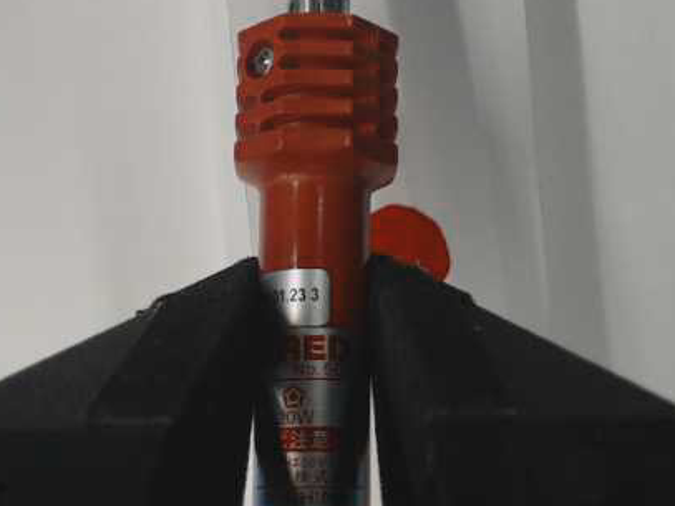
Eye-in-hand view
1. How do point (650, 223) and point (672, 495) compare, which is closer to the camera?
point (672, 495)
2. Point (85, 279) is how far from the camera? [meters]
0.228 m
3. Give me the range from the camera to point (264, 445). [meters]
0.146 m
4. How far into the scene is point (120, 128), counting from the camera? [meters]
0.226 m
